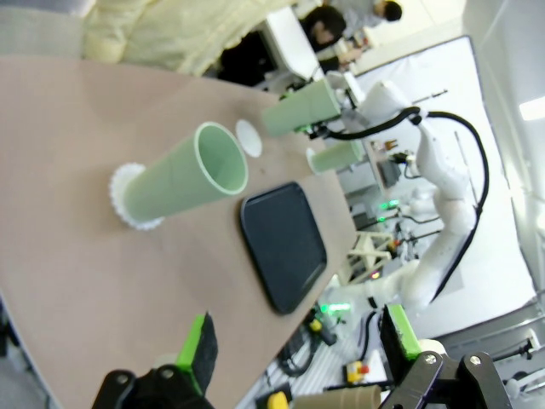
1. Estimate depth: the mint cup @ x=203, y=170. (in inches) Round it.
12 in
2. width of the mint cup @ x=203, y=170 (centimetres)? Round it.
7 cm
